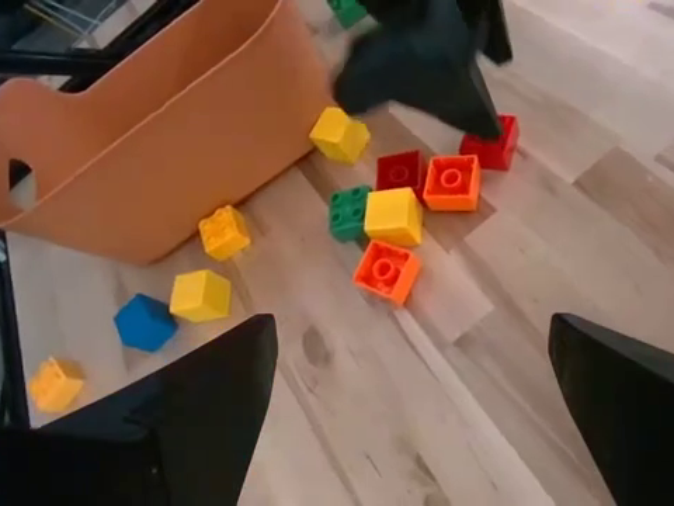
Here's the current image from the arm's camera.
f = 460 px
> Checking: how far is the spot at (35, 245) from my camera right now, in centimeters?
approx. 52.2 cm
> Estimate the camera's range to the spot at (553, 158). I need it in centimeters.
approx. 29.0 cm
> Tell me how far into the scene the spot at (284, 394) sits, measured from the camera. I need it in centimeters.
approx. 31.0 cm
> in the picture how much farther away the spot at (134, 186) is than the spot at (75, 475)
I need it in centimeters.
approx. 28.1 cm
> What is the depth value of the spot at (304, 132), in centimeters?
approx. 36.2 cm
> How far is the spot at (332, 336) from me, looking through this camera, in centimeters?
approx. 31.1 cm
> distance the spot at (304, 132) and the spot at (332, 336)
I need it in centimeters.
approx. 16.1 cm
